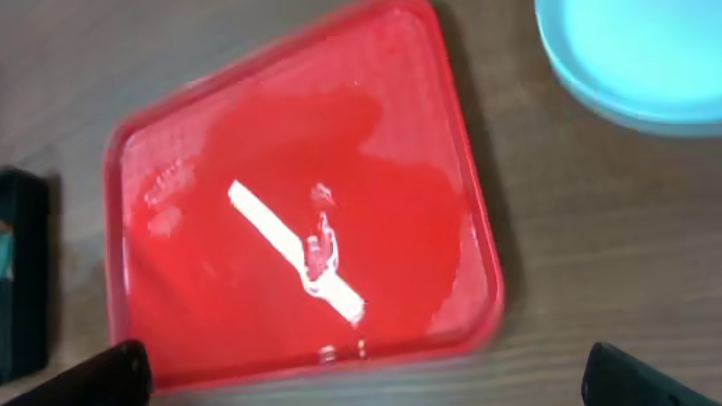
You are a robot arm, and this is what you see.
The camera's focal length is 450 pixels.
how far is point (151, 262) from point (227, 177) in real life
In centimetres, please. Straight line: 13.0 centimetres.
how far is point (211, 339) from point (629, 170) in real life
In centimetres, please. Straight line: 37.7 centimetres.
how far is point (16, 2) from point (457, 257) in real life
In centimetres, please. Straight line: 75.7 centimetres.
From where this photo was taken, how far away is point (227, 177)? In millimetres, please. 446 millimetres.
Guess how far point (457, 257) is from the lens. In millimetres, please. Looks like 336 millimetres.
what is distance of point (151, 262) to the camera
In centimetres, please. 47.8 centimetres or so.
